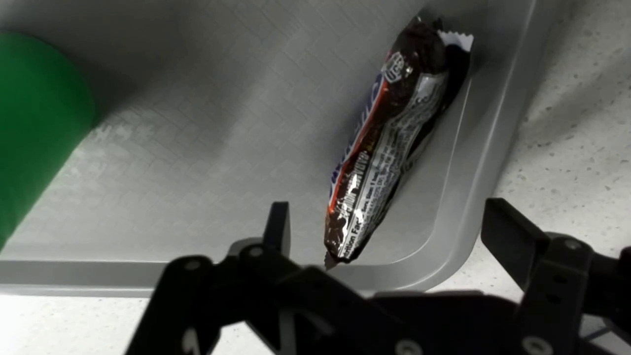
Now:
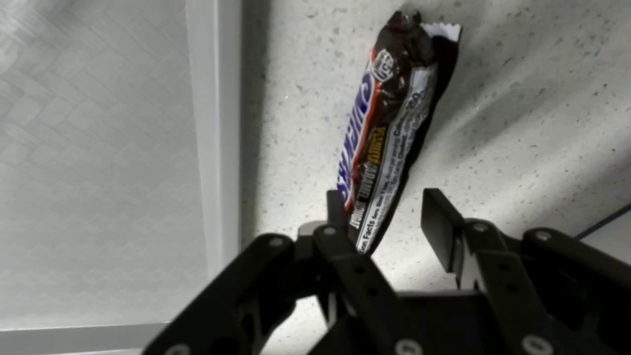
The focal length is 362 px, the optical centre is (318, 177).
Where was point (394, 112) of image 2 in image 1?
moved
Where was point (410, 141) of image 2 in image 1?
moved
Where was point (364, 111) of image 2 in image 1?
moved
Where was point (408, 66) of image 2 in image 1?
moved
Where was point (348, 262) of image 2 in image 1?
on the gripper
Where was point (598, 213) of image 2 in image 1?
out of view
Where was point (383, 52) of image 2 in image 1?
moved
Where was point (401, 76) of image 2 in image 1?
moved
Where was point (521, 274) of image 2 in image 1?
on the gripper
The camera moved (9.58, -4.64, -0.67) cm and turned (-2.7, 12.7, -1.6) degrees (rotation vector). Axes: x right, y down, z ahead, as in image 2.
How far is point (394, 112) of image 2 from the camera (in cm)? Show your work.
Match in image 1: it moved, so can't triangulate
Depth by eye ≈ 14.4 cm
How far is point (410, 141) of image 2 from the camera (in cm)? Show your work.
Match in image 1: it moved, so can't triangulate
Depth by eye ≈ 15.5 cm
